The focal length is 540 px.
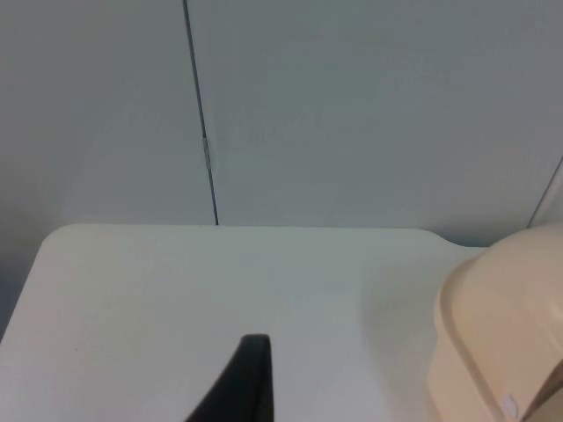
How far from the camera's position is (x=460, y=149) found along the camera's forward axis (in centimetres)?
60.2

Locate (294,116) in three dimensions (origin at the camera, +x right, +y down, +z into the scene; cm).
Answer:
(1.0, -11.0, 56.8)

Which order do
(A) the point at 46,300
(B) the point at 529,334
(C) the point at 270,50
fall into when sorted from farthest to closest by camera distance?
(A) the point at 46,300 → (C) the point at 270,50 → (B) the point at 529,334

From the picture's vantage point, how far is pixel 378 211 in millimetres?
683

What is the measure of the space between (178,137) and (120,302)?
0.663 feet

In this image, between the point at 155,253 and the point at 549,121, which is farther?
the point at 155,253

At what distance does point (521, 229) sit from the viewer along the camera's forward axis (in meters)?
0.701

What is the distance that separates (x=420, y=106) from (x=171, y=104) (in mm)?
257

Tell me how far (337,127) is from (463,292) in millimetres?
224

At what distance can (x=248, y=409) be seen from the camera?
8.8 centimetres

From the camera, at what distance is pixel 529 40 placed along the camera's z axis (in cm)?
50.1

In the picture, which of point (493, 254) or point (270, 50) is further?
point (270, 50)

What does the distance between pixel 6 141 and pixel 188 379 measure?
32.6cm

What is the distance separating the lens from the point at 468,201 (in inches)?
26.21

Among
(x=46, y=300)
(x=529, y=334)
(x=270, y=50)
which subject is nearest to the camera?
(x=529, y=334)

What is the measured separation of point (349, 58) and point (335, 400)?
0.337m

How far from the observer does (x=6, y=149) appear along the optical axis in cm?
60.5

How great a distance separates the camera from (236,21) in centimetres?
48.5

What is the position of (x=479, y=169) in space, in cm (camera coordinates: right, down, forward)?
(22.4, -5.9, 62.4)

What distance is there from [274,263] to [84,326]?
0.749 ft

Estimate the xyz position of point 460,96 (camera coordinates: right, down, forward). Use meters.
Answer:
(0.177, -0.126, 0.549)

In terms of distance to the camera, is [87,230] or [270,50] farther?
[87,230]

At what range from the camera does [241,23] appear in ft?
1.595
